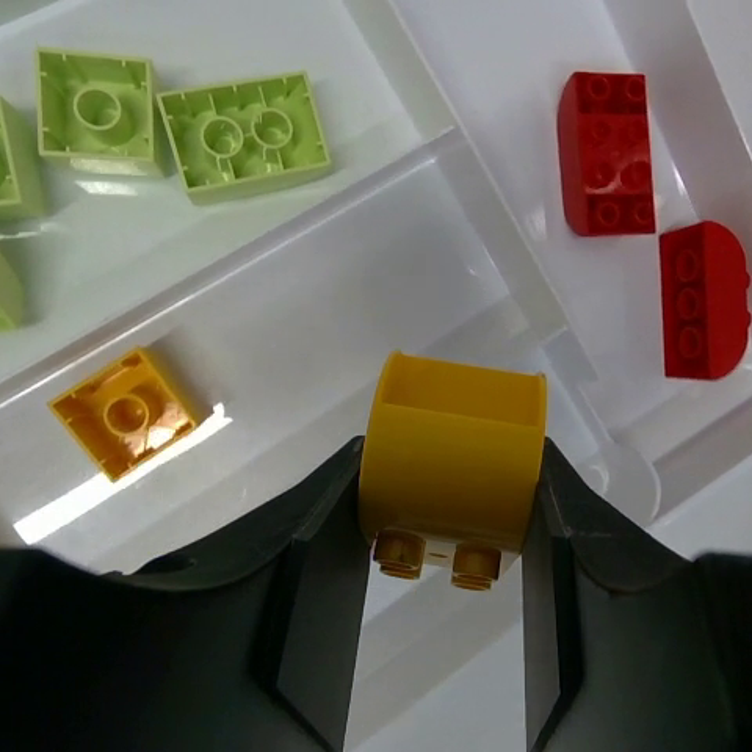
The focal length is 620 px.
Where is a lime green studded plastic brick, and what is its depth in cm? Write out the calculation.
Pixel: (246, 137)
Endpoints: (172, 151), (319, 120)
Size in the image = √((319 - 172)² + (151 - 120)²) = 150 px
Actual size ≈ 4.8 cm
Depth = focal length · actual size / size in the image = 620 · 4.8 / 150 = 19.8 cm
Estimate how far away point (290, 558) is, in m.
0.079
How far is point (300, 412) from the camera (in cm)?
22.9
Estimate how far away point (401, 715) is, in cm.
24.5
